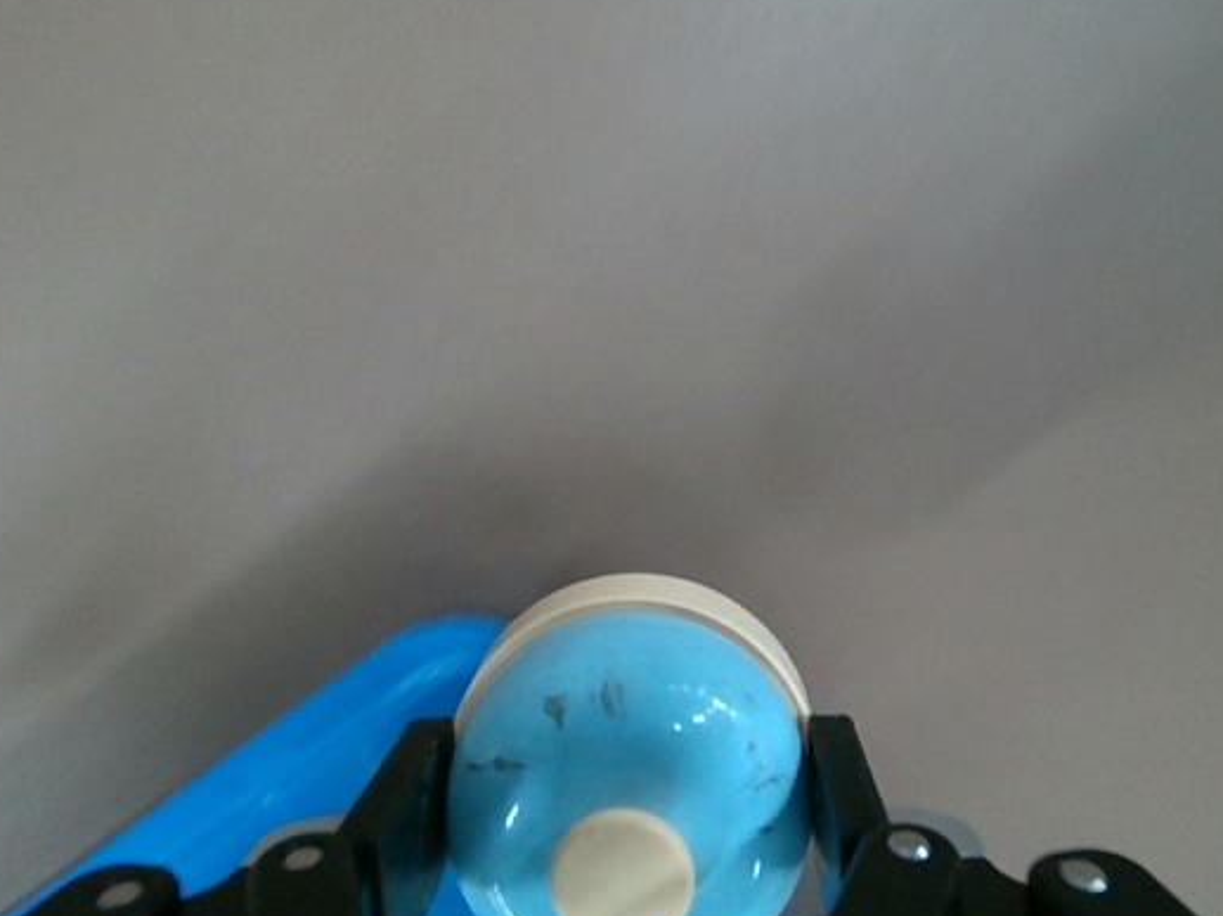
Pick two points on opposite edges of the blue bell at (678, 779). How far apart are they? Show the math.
Real size ≈ 5.2 cm
Edge pixels: (450, 779), (805, 779)
Size in the image = 805 - 450 = 355 px
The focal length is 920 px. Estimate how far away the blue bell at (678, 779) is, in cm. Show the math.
Depth = focal length * real size / size in the image = 920 * 5.2 / 355 = 13.5 cm
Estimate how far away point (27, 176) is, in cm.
26.9
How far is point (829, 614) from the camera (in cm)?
29.5
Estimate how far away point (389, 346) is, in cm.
27.8
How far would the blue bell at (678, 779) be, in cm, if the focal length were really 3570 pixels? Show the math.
Depth = focal length * real size / size in the image = 3570 * 5.2 / 355 = 52.3 cm
